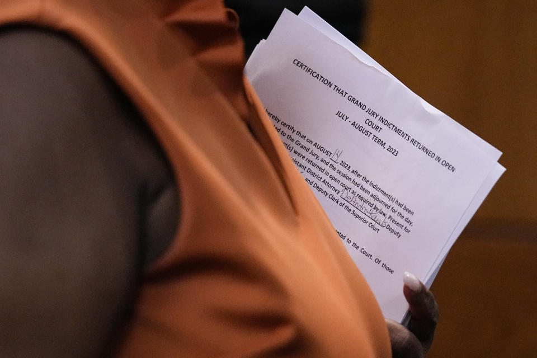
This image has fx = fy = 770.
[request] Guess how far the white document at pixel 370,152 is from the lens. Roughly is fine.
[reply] 631 mm
